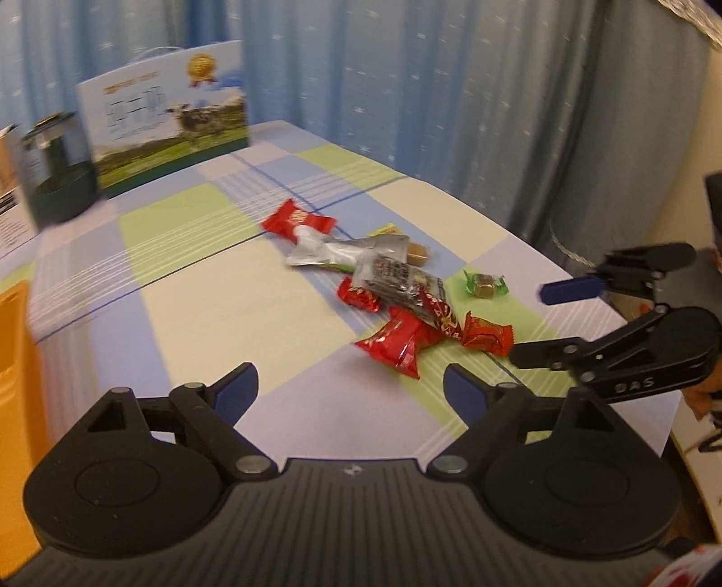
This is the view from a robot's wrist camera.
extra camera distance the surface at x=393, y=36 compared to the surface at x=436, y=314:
41.5cm
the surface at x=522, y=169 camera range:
97.8cm
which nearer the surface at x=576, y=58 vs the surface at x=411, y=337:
the surface at x=411, y=337
